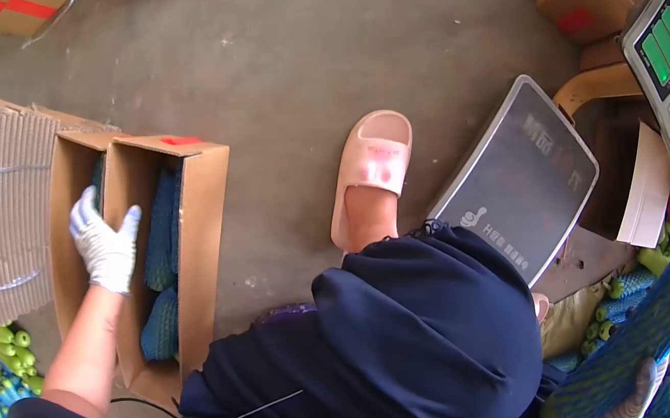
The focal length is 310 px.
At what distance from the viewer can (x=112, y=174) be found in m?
0.371

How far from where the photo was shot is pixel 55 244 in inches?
16.12

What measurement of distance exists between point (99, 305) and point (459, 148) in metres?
0.624

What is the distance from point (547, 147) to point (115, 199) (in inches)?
28.65

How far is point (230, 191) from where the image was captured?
58.6cm

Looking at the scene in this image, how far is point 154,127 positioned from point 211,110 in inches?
5.12

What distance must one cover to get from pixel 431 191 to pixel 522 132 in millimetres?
202

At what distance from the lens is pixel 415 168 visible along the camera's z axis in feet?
1.848

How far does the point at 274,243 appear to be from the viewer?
602 millimetres

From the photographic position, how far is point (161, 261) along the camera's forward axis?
0.510 m

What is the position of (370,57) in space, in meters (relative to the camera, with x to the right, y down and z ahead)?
(0.072, -0.269, 0.516)

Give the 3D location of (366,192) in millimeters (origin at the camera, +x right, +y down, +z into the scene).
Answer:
(52, -26, 513)

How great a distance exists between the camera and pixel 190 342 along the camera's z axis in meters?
0.451

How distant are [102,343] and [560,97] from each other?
827 millimetres

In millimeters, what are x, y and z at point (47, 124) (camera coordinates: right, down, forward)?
(-459, -123, 332)

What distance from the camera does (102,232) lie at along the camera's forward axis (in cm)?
33.8

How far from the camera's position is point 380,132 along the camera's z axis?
20.11 inches
